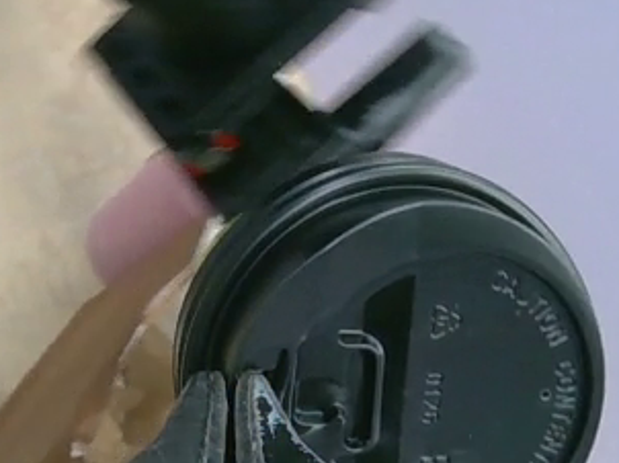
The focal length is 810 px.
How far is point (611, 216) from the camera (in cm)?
67.3
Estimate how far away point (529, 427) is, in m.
0.151
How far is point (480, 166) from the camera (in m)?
0.757
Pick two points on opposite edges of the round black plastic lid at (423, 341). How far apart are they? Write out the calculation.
Physical size ≈ 8.1 cm
Endpoints: (235, 221), (589, 448)
Size in the image = √((589 - 235)² + (448 - 221)²) = 421 px
